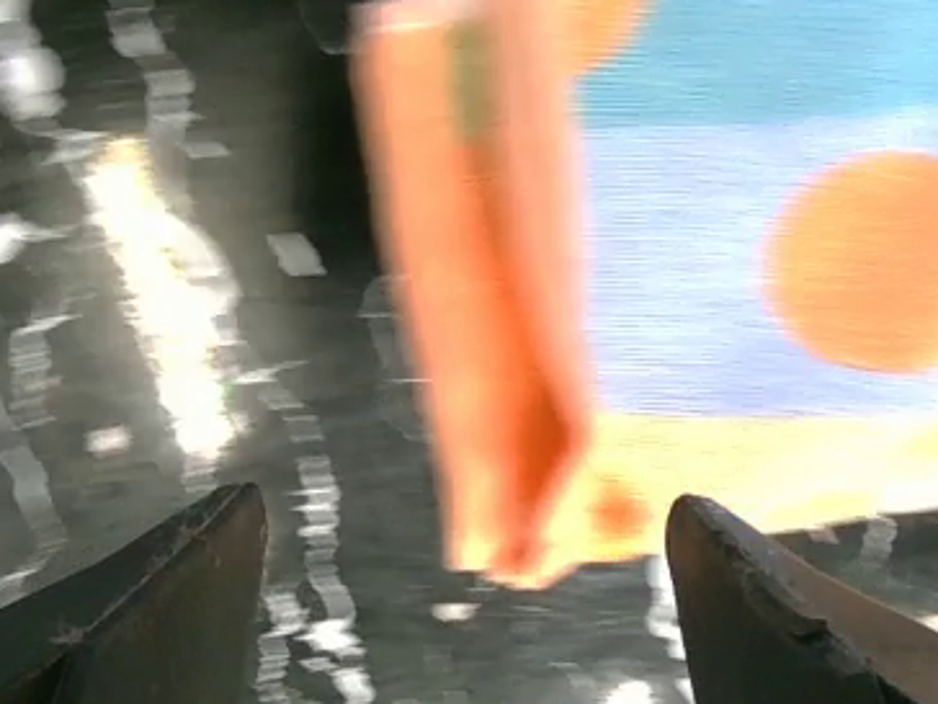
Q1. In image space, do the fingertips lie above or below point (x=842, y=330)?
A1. Below

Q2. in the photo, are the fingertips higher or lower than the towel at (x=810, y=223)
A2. Lower

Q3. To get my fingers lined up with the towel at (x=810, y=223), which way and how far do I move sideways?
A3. Right 0.067 meters

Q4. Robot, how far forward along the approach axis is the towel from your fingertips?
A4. 0.072 meters

